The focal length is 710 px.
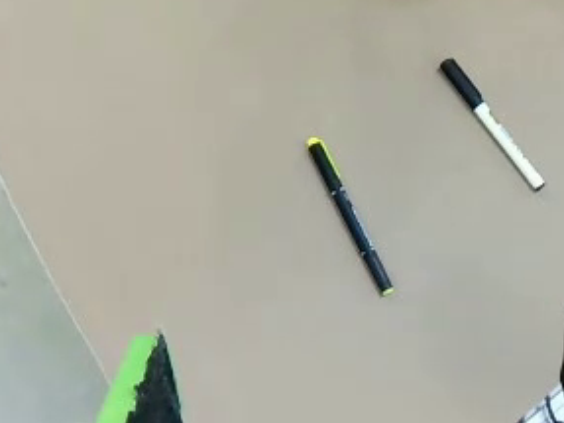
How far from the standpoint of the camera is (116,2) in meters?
0.580

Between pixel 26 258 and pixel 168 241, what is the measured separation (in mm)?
936

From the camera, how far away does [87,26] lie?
0.570 meters

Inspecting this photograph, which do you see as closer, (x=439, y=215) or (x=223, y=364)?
(x=223, y=364)

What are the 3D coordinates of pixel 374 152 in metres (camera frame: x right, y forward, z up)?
(0.074, 0.564, 0.047)

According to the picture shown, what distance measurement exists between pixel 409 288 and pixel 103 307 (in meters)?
0.226

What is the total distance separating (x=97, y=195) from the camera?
524mm

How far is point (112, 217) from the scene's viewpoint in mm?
519

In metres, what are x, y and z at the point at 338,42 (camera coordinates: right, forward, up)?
(0.048, 0.593, 0.144)

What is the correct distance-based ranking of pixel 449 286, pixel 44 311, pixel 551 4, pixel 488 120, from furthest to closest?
pixel 44 311 → pixel 551 4 → pixel 488 120 → pixel 449 286

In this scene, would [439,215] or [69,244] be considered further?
[439,215]

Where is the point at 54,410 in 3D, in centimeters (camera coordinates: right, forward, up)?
(-42.9, 127.1, -38.2)

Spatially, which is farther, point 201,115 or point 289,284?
point 201,115

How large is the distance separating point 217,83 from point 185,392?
0.244 meters

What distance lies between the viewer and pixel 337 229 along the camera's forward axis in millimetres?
538

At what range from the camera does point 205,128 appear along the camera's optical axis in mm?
553

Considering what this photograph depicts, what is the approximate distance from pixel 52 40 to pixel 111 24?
0.170ft

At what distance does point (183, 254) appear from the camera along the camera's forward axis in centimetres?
51.8

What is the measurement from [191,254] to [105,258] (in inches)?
2.50

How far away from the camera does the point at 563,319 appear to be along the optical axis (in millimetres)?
537

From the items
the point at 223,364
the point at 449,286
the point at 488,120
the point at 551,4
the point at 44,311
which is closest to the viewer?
the point at 223,364

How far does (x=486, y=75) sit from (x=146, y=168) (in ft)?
0.996

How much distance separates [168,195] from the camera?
53.1cm
